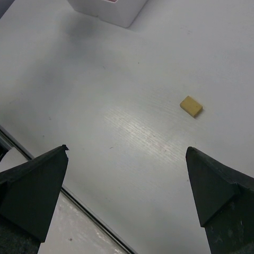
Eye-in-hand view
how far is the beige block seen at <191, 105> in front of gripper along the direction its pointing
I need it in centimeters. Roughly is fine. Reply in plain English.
Along the tool axis, the beige block seen at <191, 105> sits beyond the tool tip by 17 cm.
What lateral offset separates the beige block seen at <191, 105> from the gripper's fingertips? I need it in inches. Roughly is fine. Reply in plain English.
The lateral move that lines the hand up with the beige block seen at <191, 105> is 4 in to the right.
